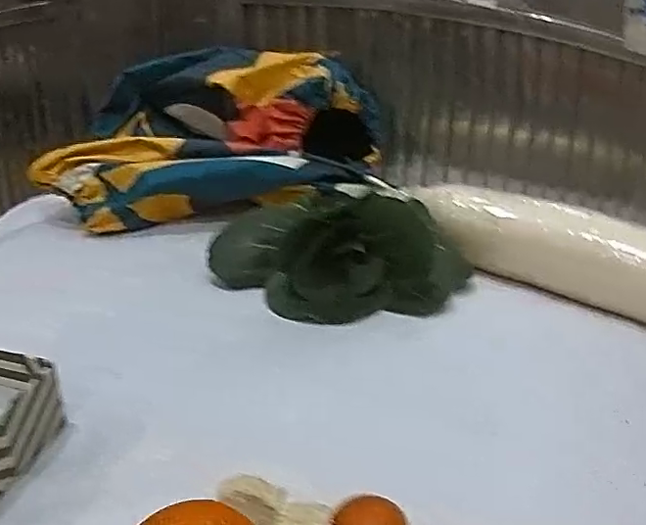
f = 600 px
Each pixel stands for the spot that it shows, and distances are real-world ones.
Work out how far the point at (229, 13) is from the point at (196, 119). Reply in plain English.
The direct distance between the point at (229, 13) and the point at (196, 119) works out to 135 mm.
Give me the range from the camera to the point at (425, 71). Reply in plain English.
Looking through the camera, the point at (425, 71) is about 616 mm away.
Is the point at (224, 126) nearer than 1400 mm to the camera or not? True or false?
true
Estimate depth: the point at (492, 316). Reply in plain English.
Relative to the camera, the point at (492, 316) sits at a depth of 398 mm.
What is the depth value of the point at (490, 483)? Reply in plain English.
Looking through the camera, the point at (490, 483) is about 252 mm away.
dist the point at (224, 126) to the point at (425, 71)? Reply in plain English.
The point at (224, 126) and the point at (425, 71) sit about 218 mm from each other.
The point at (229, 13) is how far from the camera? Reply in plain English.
From the look of it, the point at (229, 13) is 622 mm from the camera.
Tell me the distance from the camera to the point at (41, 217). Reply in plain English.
Relative to the camera, the point at (41, 217) sits at a depth of 535 mm.
